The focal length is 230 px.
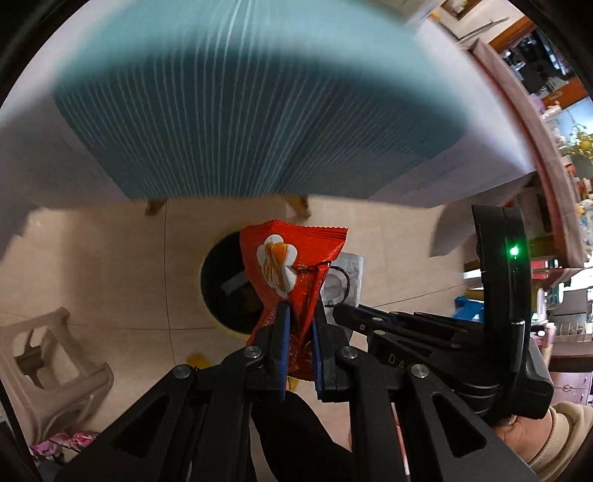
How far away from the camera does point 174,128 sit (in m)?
0.088

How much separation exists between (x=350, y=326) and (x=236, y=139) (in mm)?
138

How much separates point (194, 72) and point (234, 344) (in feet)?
2.252

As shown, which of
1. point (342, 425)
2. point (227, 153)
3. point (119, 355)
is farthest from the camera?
point (342, 425)

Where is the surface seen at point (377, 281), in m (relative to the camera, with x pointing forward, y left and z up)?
(0.790, -0.297, -0.111)

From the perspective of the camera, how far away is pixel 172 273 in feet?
2.009

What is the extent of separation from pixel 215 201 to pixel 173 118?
0.633m

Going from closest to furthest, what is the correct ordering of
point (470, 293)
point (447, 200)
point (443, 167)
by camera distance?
point (443, 167), point (447, 200), point (470, 293)

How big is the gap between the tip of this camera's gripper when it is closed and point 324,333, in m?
0.043

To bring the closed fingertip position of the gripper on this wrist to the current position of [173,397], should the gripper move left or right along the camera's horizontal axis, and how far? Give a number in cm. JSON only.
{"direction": "left", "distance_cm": 3.6}

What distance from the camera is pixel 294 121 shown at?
0.331 ft

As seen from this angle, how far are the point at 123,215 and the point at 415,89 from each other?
0.795m

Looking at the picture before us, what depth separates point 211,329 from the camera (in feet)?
2.045

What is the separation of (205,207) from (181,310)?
32.3cm

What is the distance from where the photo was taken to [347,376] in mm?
67

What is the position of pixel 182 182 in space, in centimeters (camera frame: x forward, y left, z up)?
(13.4, 7.5, 4.6)

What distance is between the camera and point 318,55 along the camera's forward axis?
2.61 inches

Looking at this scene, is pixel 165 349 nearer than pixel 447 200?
No

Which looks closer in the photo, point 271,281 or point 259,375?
point 259,375

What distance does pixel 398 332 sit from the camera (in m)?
0.116

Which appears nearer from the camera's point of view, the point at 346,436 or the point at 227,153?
the point at 227,153

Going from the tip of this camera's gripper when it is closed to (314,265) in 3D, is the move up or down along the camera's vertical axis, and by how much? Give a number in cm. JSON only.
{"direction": "up", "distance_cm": 2.7}

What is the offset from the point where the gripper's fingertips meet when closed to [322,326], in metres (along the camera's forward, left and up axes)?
(-0.035, -0.012, 0.002)

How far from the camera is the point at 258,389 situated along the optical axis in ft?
0.200

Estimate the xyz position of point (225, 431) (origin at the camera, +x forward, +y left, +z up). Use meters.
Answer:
(0.041, 0.017, -0.044)

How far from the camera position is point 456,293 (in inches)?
36.55

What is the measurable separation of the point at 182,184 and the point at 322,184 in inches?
4.09
